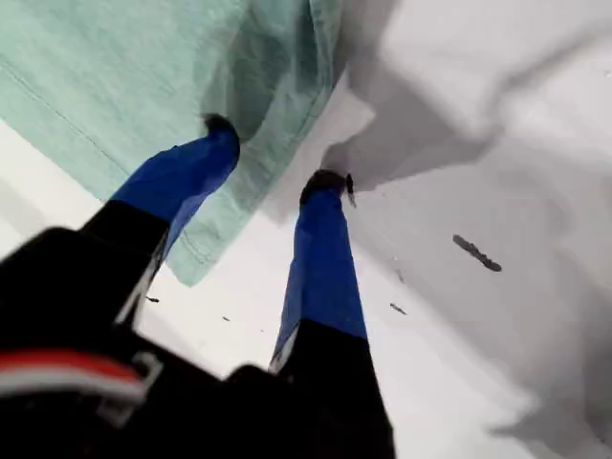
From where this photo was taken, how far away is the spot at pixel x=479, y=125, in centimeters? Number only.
12.3
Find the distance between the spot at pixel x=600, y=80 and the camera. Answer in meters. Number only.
0.106
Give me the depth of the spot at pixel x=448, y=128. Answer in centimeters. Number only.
12.7
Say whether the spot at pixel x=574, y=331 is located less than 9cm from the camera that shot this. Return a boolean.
false
